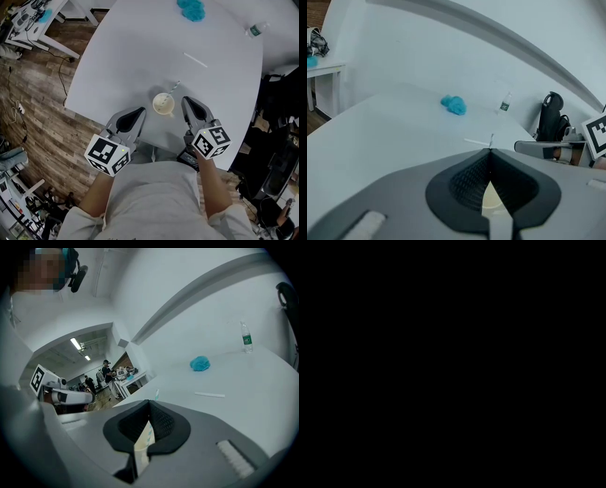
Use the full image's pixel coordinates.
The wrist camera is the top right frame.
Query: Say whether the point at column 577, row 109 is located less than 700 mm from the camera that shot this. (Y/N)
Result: N.
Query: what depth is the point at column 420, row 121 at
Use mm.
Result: 500
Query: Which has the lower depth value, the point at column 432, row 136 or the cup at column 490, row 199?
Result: cup at column 490, row 199
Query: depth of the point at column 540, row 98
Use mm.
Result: 1081
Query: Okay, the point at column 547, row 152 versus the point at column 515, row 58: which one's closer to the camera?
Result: point at column 547, row 152
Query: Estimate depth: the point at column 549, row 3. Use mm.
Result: 456
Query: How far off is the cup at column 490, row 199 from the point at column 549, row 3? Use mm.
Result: 1561
